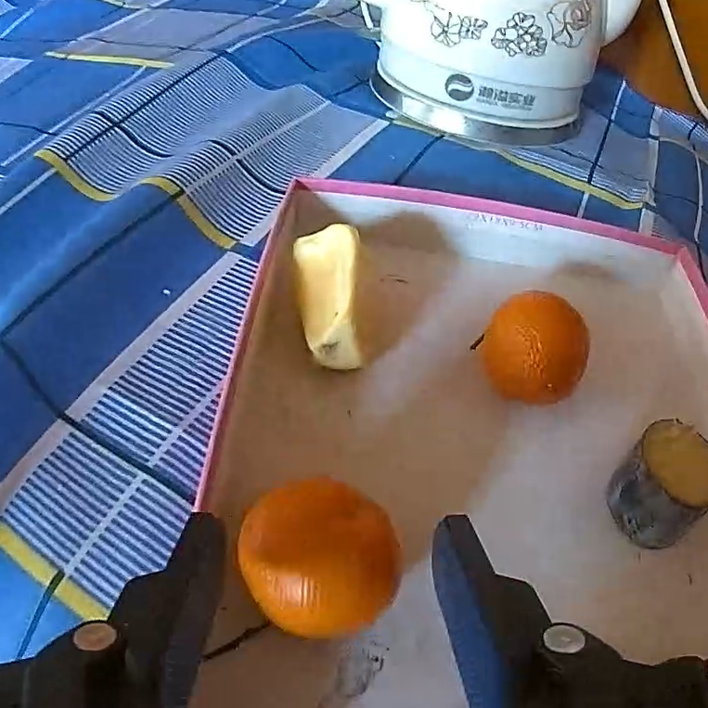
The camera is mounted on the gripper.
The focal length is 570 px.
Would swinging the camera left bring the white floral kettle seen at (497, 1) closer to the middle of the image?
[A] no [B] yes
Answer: A
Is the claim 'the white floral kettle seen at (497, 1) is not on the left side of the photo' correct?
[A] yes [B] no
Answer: A
